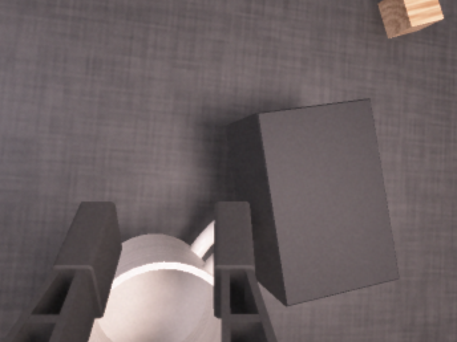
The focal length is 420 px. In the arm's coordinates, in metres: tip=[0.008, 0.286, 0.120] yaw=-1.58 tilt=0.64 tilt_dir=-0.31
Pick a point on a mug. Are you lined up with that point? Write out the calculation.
Mug: pixel (156, 340)
Spot straight below the gripper: (145, 191)
Error right in the image ≈ 0.009 m
Error up in the image ≈ -0.094 m
Image right, in the arm's axes = (cos(yaw), sin(yaw)) = (cos(-1.58), sin(-1.58)) = (-0.009, -1.000)
Image up, in the arm's axes = (-sin(yaw), cos(yaw)) = (1.000, -0.009)
Move = error right × image right + error up × image up = 0.009 × (-0.009, -1.000) + (-0.094) × (1.000, -0.009) = (-0.094, -0.008) m
Target = tip + move = (0.008, 0.286) + (-0.094, -0.008) = (-0.086, 0.278) m
Distance to move = √((-0.094)² + (-0.008)²) = 0.094 m
Lined up (within 0.02 m)? 0.094 ≥ 0.02, so no
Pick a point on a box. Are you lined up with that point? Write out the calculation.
Box: pixel (314, 199)
Spot straight below the gripper: (145, 191)
Error right in the image ≈ 0.086 m
Error up in the image ≈ 0.000 m
Image right, in the arm's axes = (cos(yaw), sin(yaw)) = (cos(-1.58), sin(-1.58)) = (-0.009, -1.000)
Image up, in the arm's axes = (-sin(yaw), cos(yaw)) = (1.000, -0.009)
Move = error right × image right + error up × image up = 0.086 × (-0.009, -1.000) + 0.000 × (1.000, -0.009) = (-0.001, -0.086) m
Target = tip + move = (0.008, 0.286) + (-0.001, -0.086) = (0.007, 0.200) m
Distance to move = √((-0.001)² + (-0.086)²) = 0.086 m
Lined up (within 0.02 m)? 0.086 ≥ 0.02, so no
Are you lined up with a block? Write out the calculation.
Block: pixel (411, 9)
Spot straight below the gripper: (145, 191)
Error right in the image ≈ 0.184 m
Error up in the image ≈ 0.131 m
Image right, in the arm's axes = (cos(yaw), sin(yaw)) = (cos(-1.58), sin(-1.58)) = (-0.009, -1.000)
Image up, in the arm's axes = (-sin(yaw), cos(yaw)) = (1.000, -0.009)
Move = error right × image right + error up × image up = 0.184 × (-0.009, -1.000) + 0.131 × (1.000, -0.009) = (0.129, -0.185) m
Target = tip + move = (0.008, 0.286) + (0.129, -0.185) = (0.137, 0.101) m
Distance to move = √(0.129² + (-0.185)²) = 0.226 m
Lined up (within 0.02 m)? 0.226 ≥ 0.02, so no
